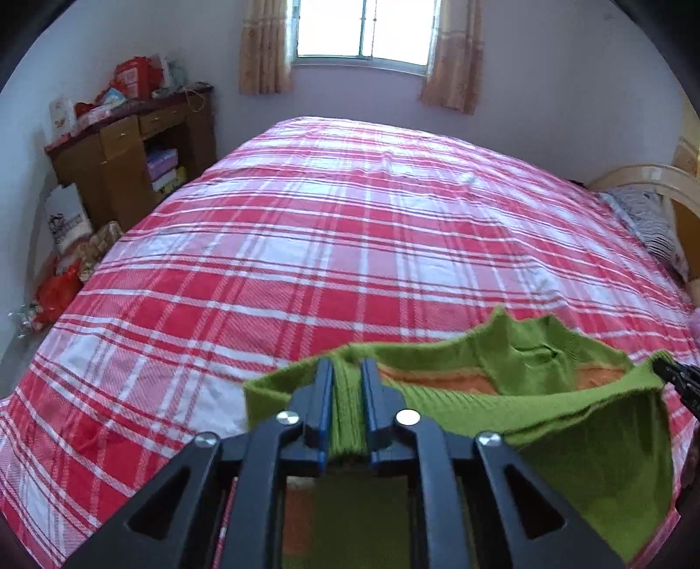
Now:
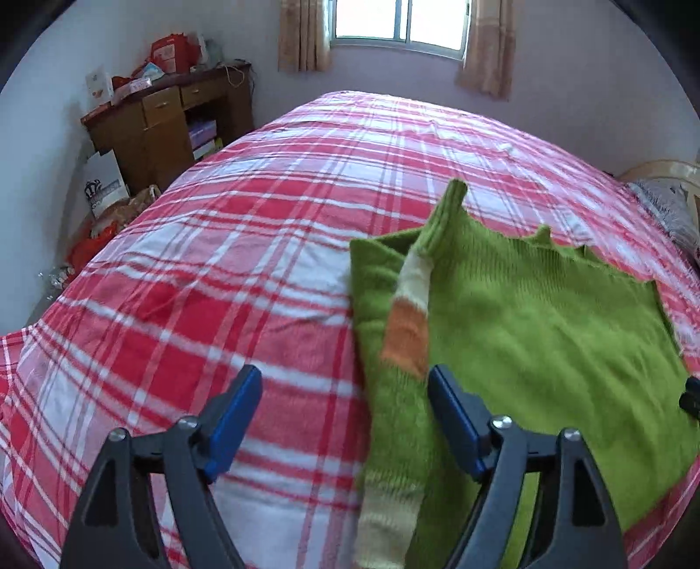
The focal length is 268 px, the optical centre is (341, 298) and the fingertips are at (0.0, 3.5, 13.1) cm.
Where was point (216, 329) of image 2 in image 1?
[134, 474]
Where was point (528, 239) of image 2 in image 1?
[480, 330]
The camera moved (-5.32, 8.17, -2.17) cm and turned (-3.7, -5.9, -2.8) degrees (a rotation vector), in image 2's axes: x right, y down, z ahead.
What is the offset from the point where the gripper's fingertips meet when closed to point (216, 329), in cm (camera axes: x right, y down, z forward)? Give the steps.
Match in image 1: (134, 474)
Lens distortion: too large to triangulate
Depth by eye ≈ 14.7 cm
Right of the camera ≈ -7.5 cm
Down from the camera ≈ 1.9 cm
Offset = (right, down, depth) - fingertips = (-7.5, 1.9, 14.7) - (0.0, 3.5, 13.1) = (-7.5, -1.6, 1.6) cm
Between the fingers? no
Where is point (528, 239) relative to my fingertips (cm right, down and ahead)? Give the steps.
Match in image 1: (480, 330)
Lens distortion: too large to triangulate
Depth by eye ≈ 21.5 cm
Right of the camera ≈ 18.6 cm
Down from the camera ≈ -5.9 cm
Offset = (right, down, depth) - fingertips = (18.6, -5.9, 21.5) - (0.0, 3.5, 13.1) = (18.6, -9.4, 8.4) cm
Between the fingers? no
